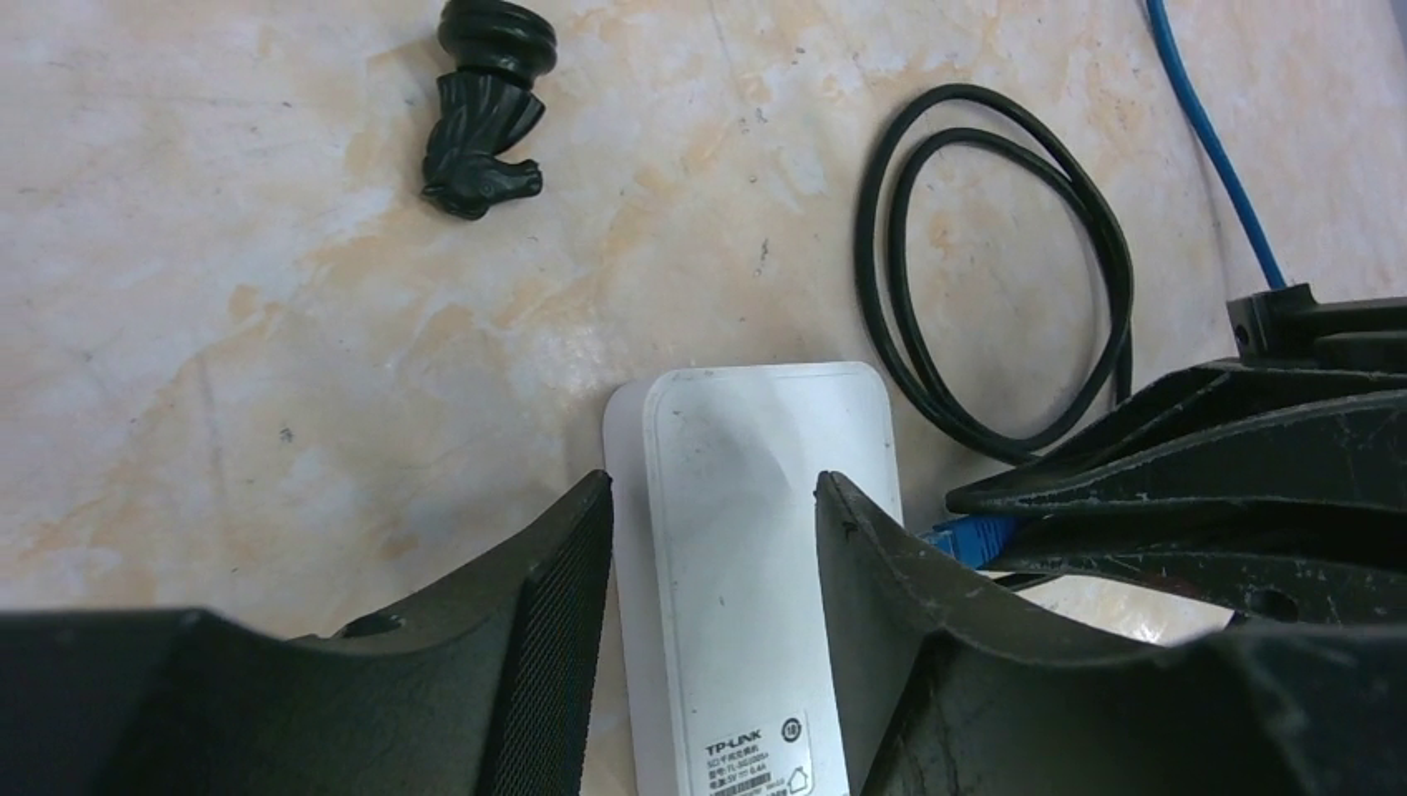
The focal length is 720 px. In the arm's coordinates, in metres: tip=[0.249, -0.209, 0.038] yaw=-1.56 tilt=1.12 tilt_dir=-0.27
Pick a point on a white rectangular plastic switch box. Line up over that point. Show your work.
White rectangular plastic switch box: at (725, 435)
Going straight down, the gripper lands at: (707, 491)
Error right in the image ≈ 0.004 m
Error up in the image ≈ 0.012 m
Image right, in the arm's axes = (cos(yaw), sin(yaw)) = (cos(-1.56), sin(-1.56)) = (0.011, -1.000)
Image up, in the arm's axes = (-sin(yaw), cos(yaw)) = (1.000, 0.011)
Move = error right × image right + error up × image up = 0.004 × (0.011, -1.000) + 0.012 × (1.000, 0.011) = (0.012, -0.004) m
Goal = tip + move = (0.249, -0.209) + (0.012, -0.004) = (0.261, -0.213) m
Length of the move = √(0.012² + (-0.004)²) = 0.013 m
Lined up before moving (within 0.02 m)? 0.013 < 0.02, so yes
